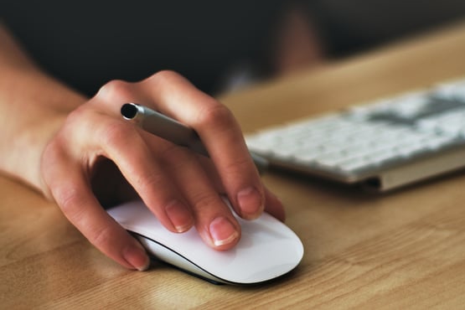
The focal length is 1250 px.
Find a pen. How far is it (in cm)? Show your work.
Location: (172, 130)
Endpoints: (120, 108), (266, 168)
Apparent span = sqrt((266 - 120)**2 + (168 - 108)**2) = 158 px
Physical span ~ 8.1 cm
Depth = focal length * physical span / apparent span = 1250 * 8.1 / 158 = 64.1 cm
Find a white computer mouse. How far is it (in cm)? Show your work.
Location: (208, 262)
Endpoints: (107, 212), (298, 260)
Apparent span = sqrt((298 - 107)**2 + (260 - 212)**2) = 197 px
Physical span ~ 10.0 cm
Depth = focal length * physical span / apparent span = 1250 * 10.0 / 197 = 63.5 cm
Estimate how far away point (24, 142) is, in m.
0.78
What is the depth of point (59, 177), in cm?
67.6
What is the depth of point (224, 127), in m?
0.66
